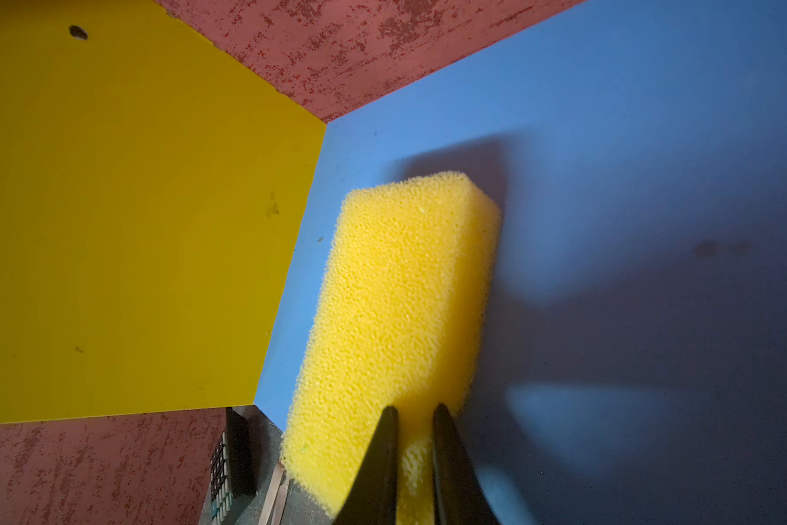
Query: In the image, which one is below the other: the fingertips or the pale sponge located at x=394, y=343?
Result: the fingertips
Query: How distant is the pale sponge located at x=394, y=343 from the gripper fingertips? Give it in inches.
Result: 0.9 in
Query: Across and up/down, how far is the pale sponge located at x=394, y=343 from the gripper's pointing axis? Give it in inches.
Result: left: 0.2 in, up: 0.8 in
